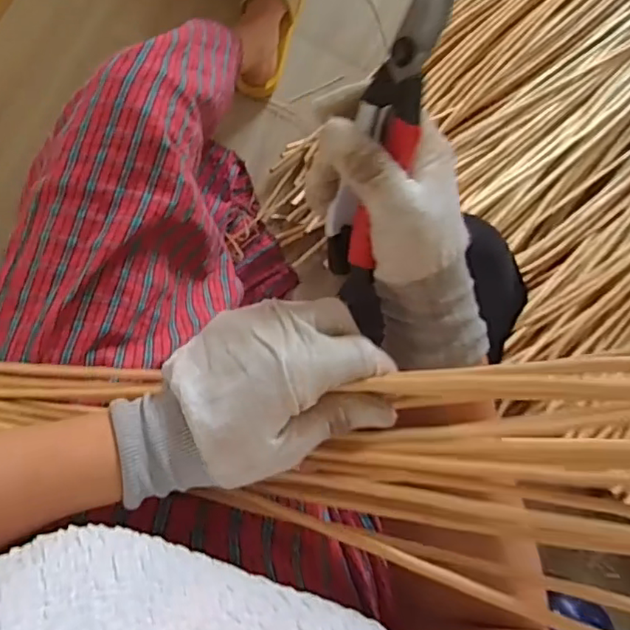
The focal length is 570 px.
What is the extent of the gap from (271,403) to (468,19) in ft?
2.88

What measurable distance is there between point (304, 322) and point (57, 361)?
229 millimetres

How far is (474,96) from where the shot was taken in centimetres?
95.1

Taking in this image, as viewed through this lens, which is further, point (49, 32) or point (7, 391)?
point (49, 32)

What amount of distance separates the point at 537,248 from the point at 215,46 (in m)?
0.57

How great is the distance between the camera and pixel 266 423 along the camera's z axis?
12.08 inches

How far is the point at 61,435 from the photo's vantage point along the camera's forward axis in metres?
0.31

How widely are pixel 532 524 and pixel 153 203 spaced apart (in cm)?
33.4

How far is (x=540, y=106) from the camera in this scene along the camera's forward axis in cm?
96.8

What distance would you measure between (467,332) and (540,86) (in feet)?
2.52

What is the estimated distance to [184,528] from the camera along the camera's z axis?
37.1 cm

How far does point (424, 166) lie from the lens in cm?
33.1

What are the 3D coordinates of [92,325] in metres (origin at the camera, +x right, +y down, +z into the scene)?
(-0.185, 0.008, 0.448)

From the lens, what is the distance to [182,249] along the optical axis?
51.7 centimetres

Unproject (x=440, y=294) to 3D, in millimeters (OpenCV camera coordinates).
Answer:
(65, -15, 346)

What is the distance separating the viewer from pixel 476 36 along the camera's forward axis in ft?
3.13

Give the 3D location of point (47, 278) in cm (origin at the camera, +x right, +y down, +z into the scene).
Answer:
(-22.2, -3.0, 43.8)

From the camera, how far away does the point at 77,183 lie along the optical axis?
0.44m

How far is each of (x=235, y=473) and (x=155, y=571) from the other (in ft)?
0.22
